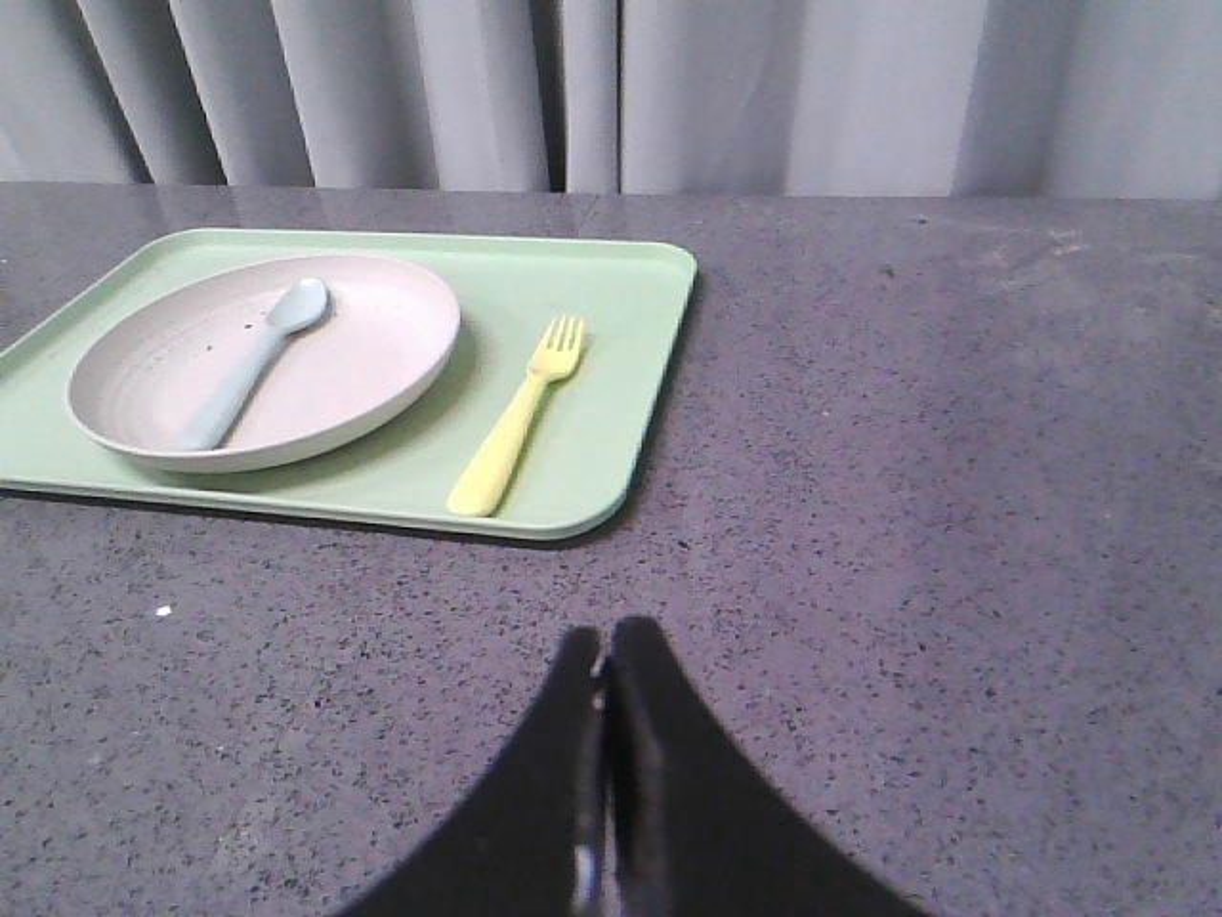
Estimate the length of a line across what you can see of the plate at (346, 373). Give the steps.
Physical span ≈ 19.1 cm
Opposite edges: (70, 413), (459, 316)
Span in pixels = sqrt((459 - 70)^2 + (413 - 316)^2) = 401 px
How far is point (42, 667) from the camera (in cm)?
36.0
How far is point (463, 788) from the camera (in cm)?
30.5
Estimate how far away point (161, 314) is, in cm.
53.6
